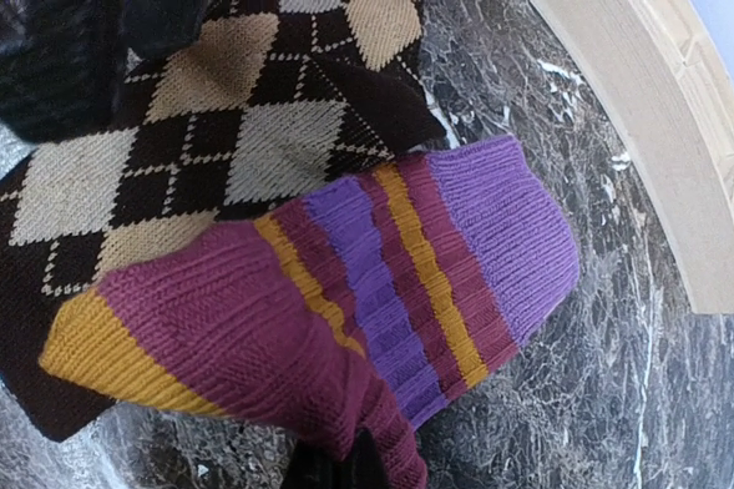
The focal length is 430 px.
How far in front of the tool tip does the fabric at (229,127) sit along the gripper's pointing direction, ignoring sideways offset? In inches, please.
3.4 inches.

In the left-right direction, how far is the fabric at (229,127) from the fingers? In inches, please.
Left by 1.3 inches.

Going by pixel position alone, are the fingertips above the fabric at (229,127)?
No.

